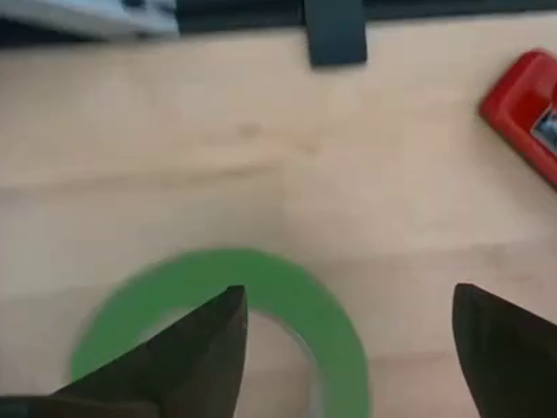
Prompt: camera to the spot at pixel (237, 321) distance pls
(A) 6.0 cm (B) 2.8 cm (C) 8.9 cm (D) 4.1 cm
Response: C

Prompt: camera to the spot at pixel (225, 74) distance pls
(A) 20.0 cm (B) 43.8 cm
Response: A

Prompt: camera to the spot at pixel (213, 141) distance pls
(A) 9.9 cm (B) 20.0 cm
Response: B

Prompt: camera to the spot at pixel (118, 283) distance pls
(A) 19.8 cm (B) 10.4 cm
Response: A

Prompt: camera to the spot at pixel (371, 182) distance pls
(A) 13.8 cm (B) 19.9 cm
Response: B

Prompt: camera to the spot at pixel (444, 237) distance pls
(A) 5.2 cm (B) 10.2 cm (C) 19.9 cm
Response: C

